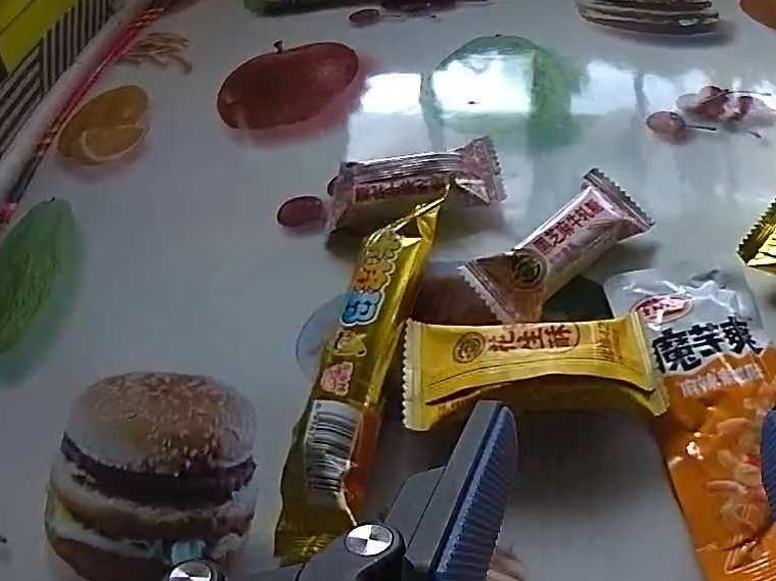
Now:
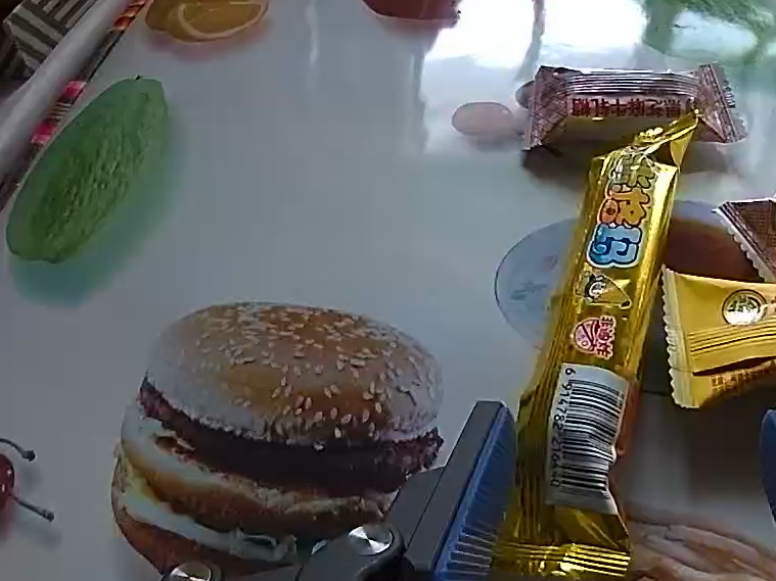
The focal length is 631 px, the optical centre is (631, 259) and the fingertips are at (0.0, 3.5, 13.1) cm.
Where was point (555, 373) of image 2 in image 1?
[311, 408]
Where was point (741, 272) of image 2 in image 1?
[479, 317]
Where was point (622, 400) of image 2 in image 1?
[356, 426]
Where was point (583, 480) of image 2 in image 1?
[323, 485]
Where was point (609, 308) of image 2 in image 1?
[349, 357]
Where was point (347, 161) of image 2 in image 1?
[199, 257]
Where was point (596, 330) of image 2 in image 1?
[338, 374]
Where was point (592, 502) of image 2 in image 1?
[330, 502]
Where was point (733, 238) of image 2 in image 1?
[474, 289]
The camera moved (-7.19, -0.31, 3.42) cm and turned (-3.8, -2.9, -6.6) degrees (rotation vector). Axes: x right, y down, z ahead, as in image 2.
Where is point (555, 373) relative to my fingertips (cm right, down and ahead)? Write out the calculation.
In image 1: (311, 408)
Lens distortion: too large to triangulate
Estimated depth ~ 13.4 cm
Right of the camera = (x - centre x) * depth / focal length = (555 - 631) * 13.4 / 631 = -1.6 cm
Down from the camera = (y - centre y) * depth / focal length = (373 - 259) * 13.4 / 631 = 2.4 cm
From the fingertips = (right, down, depth) - fingertips = (-1.6, 2.4, 13.4) - (0.0, 3.5, 13.1) = (-1.6, -1.1, 0.3) cm
If I closed now, would that point be between the fingertips? maybe
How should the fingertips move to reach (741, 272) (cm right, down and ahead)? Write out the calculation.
In image 1: (479, 317)
Lens distortion: small
With the camera's turn undone = (479, 317) rotated by (3.8, 2.9, 6.6) degrees = (510, 259)
Disparity in x = 510 - 741 = -231 px
Pixels from centre = 510 - 631 = -121 px
Depth = (focal length * move right - pixels from centre * move ahead) / disparity = (631 * (-7.19) - (-121) * 3.42) / (-231) = (-4536.89 - (-413.82)) / (-231) = -4123.07 / (-231) = 17.8 cm
Right of the camera = (x - centre x) * depth / focal length = (741 - 631) * 17.8 / 631 = 3.1 cm
Down from the camera = (y - centre y) * depth / focal length = (272 - 259) * 17.8 / 631 = 0.4 cm
From the fingertips = (right, down, depth) - fingertips = (3.1, 0.4, 17.8) - (0.0, 3.5, 13.1) = (3.1, -3.1, 4.7) cm
If I closed now, would that point be between the fingertips? no
